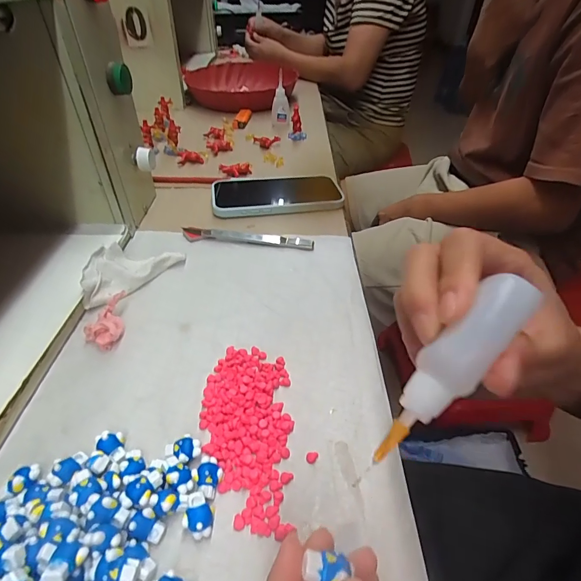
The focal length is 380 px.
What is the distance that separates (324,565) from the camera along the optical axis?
13.9 centimetres

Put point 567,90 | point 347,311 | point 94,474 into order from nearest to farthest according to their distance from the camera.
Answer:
1. point 94,474
2. point 347,311
3. point 567,90

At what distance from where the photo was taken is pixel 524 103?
549 millimetres

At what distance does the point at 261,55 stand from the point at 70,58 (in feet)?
2.613

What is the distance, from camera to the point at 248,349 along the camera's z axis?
298 millimetres

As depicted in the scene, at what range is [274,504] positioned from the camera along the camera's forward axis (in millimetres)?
214

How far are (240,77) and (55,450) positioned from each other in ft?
2.898

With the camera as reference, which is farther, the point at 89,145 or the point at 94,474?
the point at 89,145

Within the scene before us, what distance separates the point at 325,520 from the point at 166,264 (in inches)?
10.50

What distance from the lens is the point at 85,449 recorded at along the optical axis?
23.5 centimetres

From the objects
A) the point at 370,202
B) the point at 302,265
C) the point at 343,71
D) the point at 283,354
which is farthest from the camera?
the point at 343,71

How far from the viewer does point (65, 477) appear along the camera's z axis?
218 mm

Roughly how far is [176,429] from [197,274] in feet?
0.544

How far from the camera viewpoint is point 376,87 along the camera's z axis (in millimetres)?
1021

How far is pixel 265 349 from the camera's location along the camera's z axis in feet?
0.976

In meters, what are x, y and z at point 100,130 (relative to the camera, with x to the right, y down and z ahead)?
(-0.177, -0.149, 0.350)

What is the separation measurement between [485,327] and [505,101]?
22.62 inches

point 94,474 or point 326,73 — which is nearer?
point 94,474

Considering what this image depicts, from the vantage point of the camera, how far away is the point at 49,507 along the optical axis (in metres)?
0.197

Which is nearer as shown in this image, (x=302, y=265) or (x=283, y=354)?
(x=283, y=354)

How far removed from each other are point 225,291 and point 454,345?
0.796 ft

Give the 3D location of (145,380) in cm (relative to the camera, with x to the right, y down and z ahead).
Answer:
(-10.7, 6.7, 27.9)

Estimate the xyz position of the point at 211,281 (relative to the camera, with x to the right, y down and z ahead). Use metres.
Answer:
(-0.077, -0.009, 0.367)
